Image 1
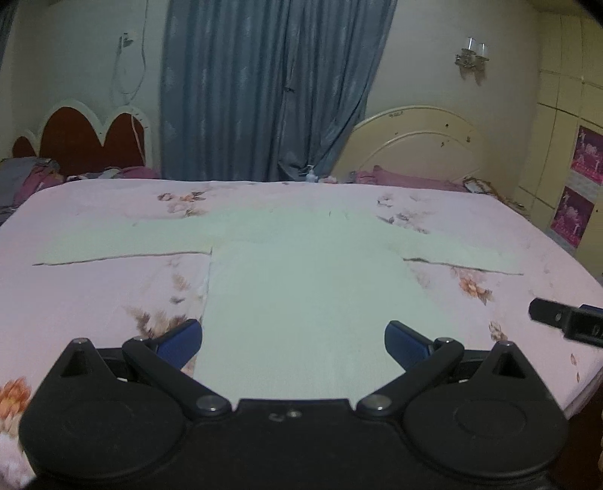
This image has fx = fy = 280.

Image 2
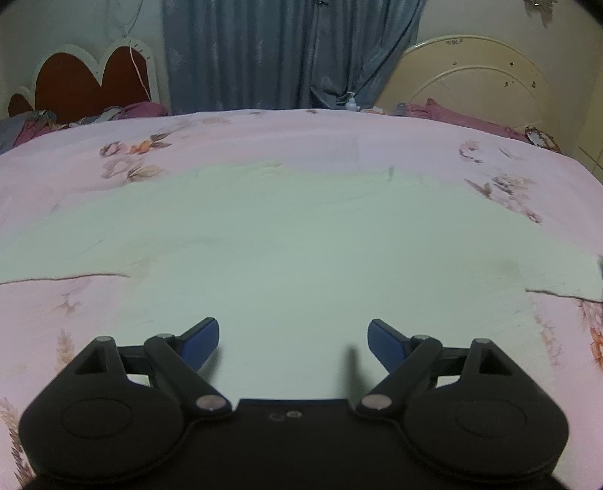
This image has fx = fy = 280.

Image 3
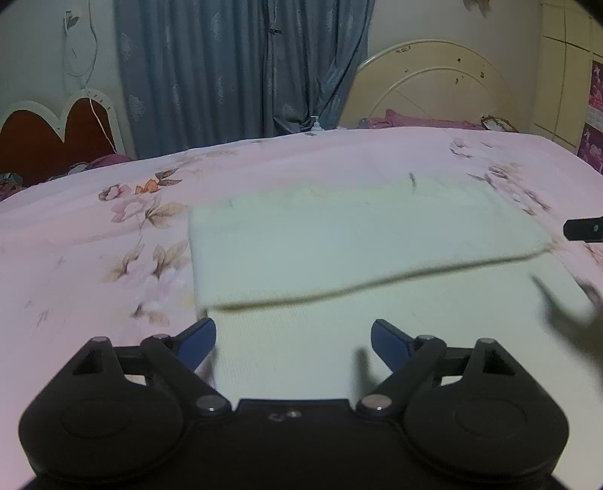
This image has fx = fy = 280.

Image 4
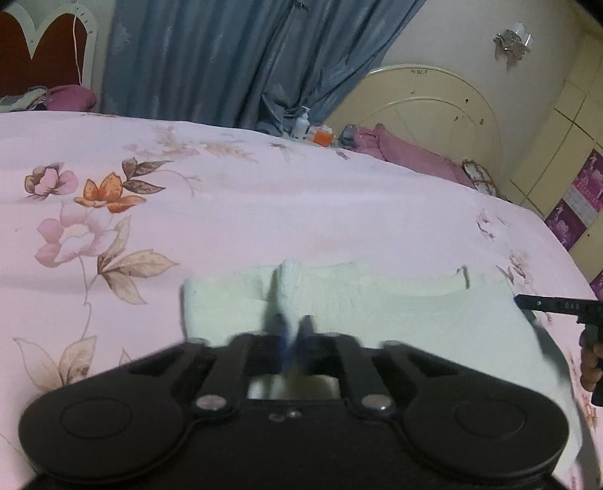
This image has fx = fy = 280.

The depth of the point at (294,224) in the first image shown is 62cm.
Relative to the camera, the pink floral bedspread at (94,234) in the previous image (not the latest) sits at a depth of 27cm.
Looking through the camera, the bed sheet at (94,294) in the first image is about 36cm away.
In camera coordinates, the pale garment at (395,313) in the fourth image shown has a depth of 19cm.
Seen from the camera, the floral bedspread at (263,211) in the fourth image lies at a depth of 23cm.
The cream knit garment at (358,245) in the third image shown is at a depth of 25cm.
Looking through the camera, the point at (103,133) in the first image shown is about 143cm away.
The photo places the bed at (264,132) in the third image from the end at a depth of 40cm.
